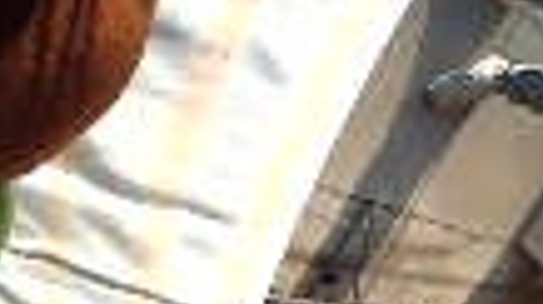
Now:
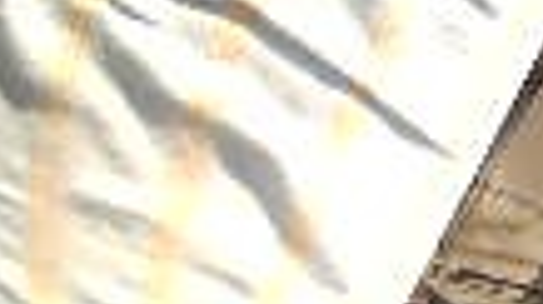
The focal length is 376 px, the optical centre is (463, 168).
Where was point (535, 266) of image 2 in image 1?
[468, 285]
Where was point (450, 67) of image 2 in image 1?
[202, 267]
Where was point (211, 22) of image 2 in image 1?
[37, 265]
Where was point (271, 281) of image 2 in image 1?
out of view
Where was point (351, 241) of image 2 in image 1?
out of view
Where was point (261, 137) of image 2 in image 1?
out of view
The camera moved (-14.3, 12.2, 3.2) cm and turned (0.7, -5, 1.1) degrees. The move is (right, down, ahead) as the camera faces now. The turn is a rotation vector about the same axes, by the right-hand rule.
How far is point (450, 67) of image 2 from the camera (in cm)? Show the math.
Match in image 1: (202, 267)
Lens distortion: too large to triangulate
Depth ≈ 19.2 cm
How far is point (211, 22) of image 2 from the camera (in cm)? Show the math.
Match in image 1: (37, 265)
Lens distortion: too large to triangulate
Depth ≈ 12.5 cm
